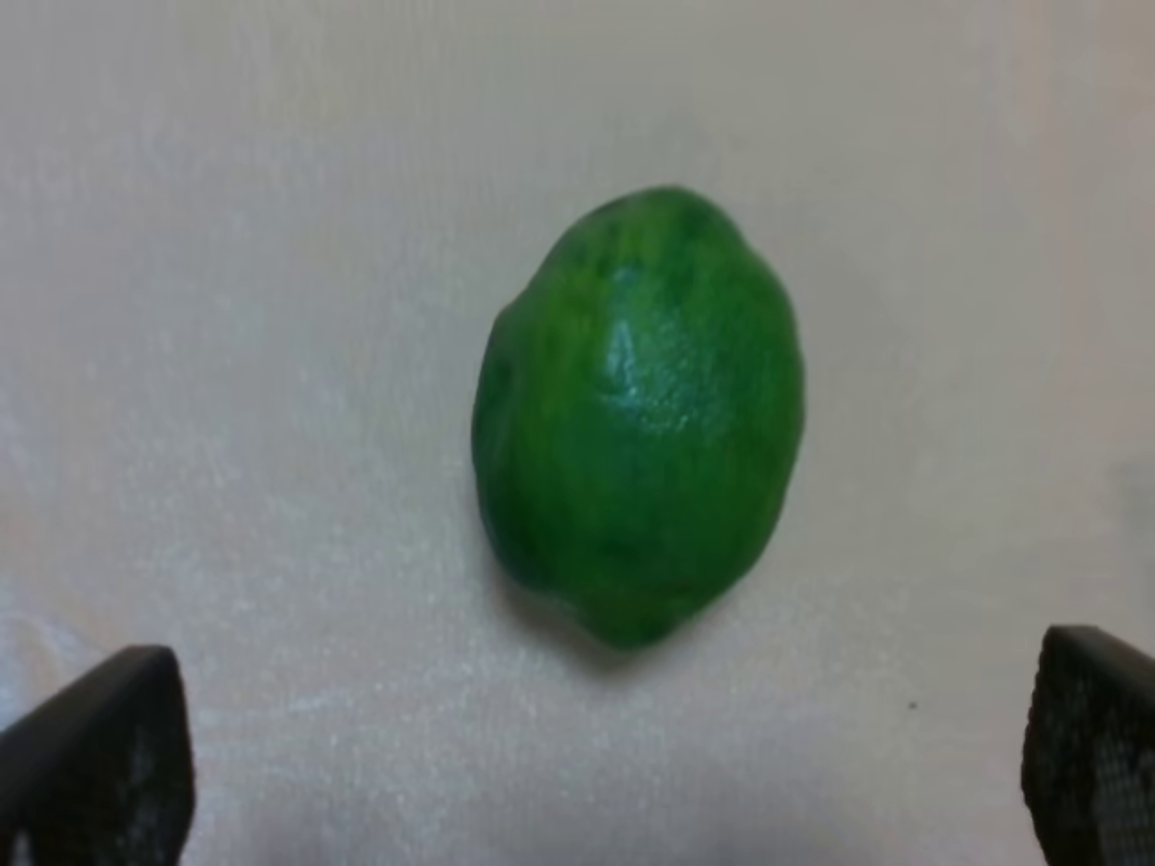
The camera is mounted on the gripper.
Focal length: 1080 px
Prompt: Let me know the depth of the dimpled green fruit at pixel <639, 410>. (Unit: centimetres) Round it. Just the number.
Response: 18

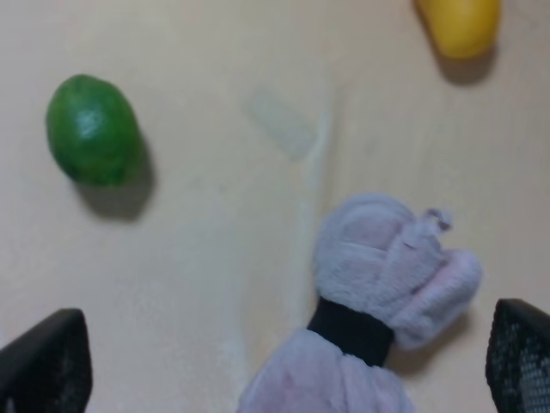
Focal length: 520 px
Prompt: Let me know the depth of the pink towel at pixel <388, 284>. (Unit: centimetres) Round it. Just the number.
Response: 31

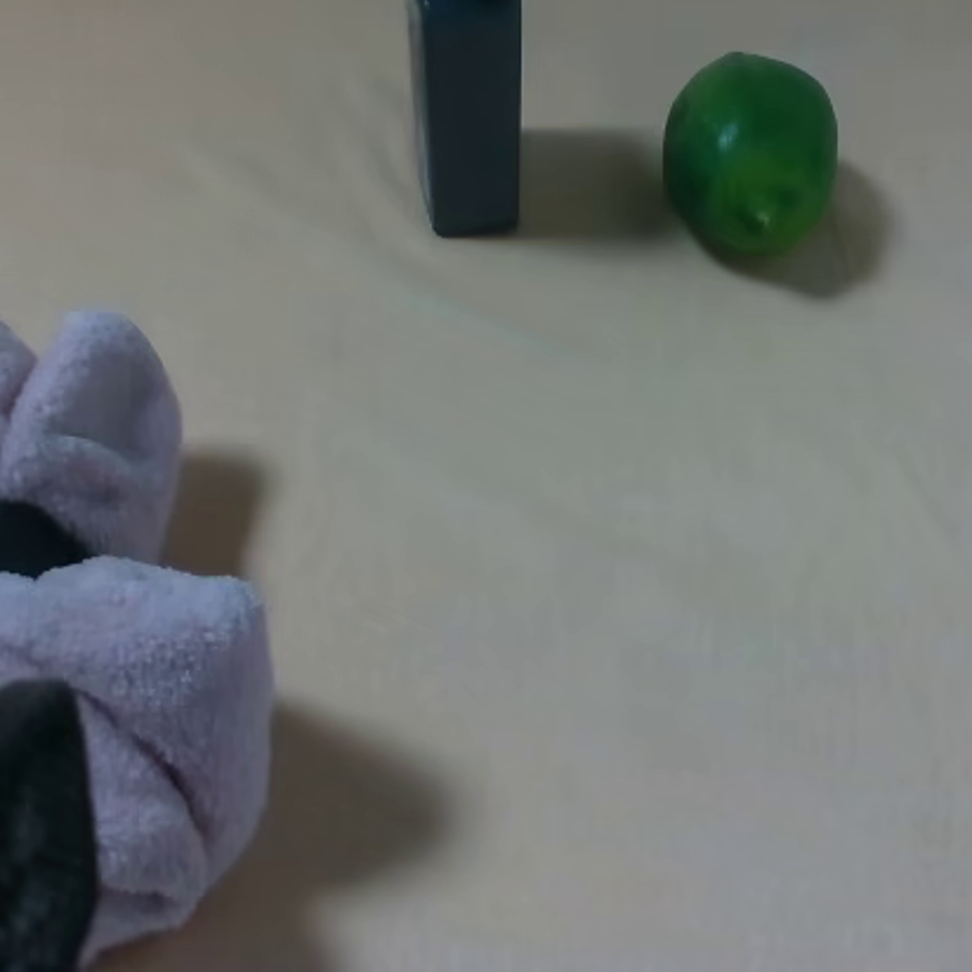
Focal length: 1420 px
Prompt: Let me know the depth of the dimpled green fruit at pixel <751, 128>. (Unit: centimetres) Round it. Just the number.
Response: 49

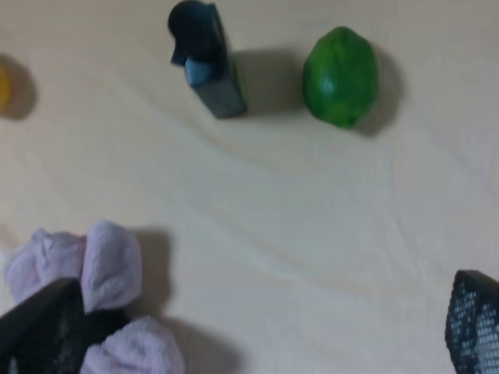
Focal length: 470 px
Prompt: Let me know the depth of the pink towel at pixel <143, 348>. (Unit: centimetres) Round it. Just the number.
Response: 37

